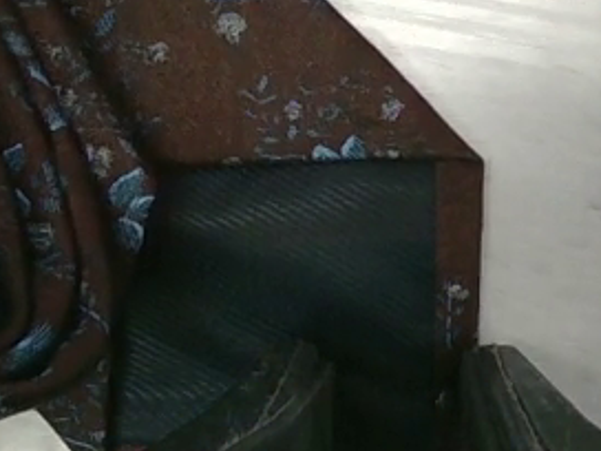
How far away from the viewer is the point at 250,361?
15.1cm

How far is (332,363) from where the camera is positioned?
139mm

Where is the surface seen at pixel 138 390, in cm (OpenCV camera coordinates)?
(-2.5, 2.6, 15.4)

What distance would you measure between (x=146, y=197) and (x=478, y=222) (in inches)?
1.93

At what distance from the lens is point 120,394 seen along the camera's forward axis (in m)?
0.15

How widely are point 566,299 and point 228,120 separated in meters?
0.06

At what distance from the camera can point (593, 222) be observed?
0.467ft

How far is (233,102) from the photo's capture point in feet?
0.47

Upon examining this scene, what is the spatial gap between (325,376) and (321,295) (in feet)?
0.05

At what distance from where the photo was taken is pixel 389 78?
141 mm

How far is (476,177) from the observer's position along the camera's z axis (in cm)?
14.3

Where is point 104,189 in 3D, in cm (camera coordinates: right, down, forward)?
(-2.8, -0.5, 14.3)

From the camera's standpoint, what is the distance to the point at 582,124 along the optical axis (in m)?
0.14

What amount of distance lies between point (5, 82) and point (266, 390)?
0.06 metres

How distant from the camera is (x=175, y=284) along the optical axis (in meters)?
0.15

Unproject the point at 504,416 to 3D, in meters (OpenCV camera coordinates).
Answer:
(0.023, 0.022, 0.106)

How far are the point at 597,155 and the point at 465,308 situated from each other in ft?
0.10
